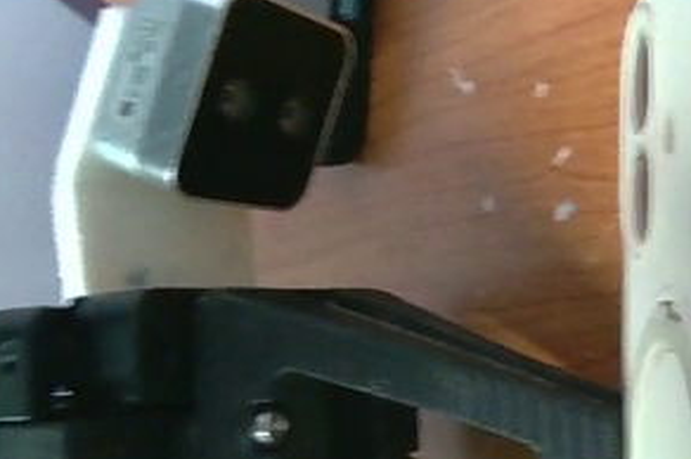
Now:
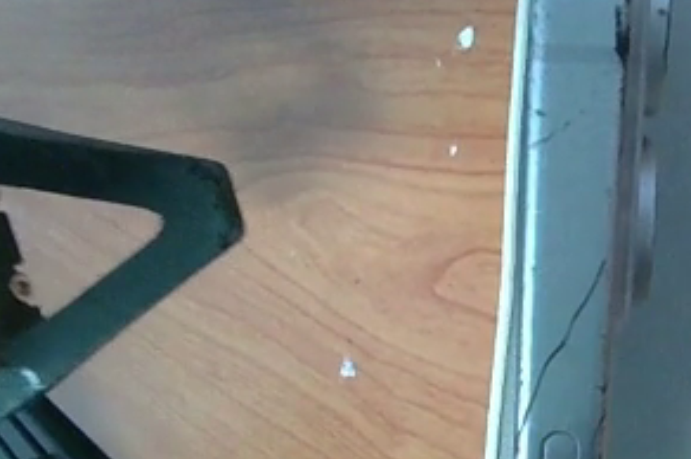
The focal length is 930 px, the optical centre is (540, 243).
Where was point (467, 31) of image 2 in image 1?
[490, 198]
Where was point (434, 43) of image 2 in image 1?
[465, 212]
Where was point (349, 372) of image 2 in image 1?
out of view
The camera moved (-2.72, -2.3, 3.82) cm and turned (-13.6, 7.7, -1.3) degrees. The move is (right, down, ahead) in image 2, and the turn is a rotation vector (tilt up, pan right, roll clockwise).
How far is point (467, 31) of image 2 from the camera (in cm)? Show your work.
Same point in image 1: (490, 198)
Lens distortion: small
Without the rotation = (490, 198) rotated by (13.6, -7.7, 1.3) degrees = (361, -36)
Parallax in x = 361 - 467 = -106 px
Pixels from centre = 361 - 540 = -179 px
Depth = (focal length * move right - pixels from centre * move ahead) / parallax = (930 * (-2.72) - (-179) * 3.82) / (-106) = (-2529.6 - (-683.78)) / (-106) = -1845.82 / (-106) = 17.4 cm
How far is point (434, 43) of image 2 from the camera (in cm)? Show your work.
Same point in image 1: (465, 212)
Lens distortion: small
Without the rotation = (465, 212) rotated by (13.6, -7.7, 1.3) degrees = (335, -22)
Parallax in x = 335 - 434 = -99 px
Pixels from centre = 335 - 540 = -205 px
Depth = (focal length * move right - pixels from centre * move ahead) / parallax = (930 * (-2.72) - (-205) * 3.82) / (-99) = (-2529.6 - (-783.1)) / (-99) = -1746.5 / (-99) = 17.6 cm
